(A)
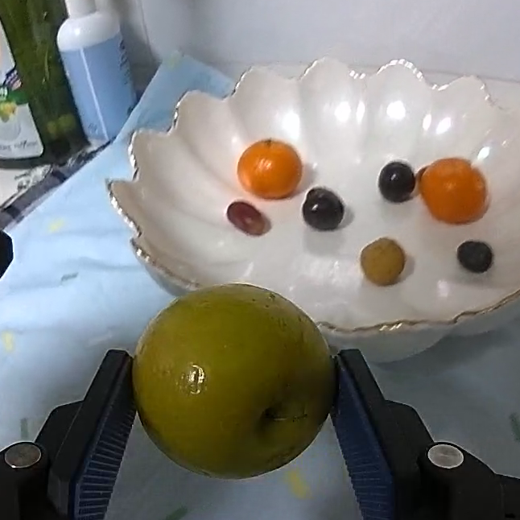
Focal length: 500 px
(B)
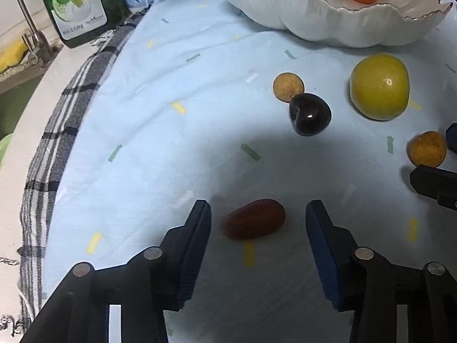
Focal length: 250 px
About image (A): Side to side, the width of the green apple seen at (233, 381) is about 4.5 centimeters.
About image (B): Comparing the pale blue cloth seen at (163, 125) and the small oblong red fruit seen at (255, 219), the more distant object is the pale blue cloth.
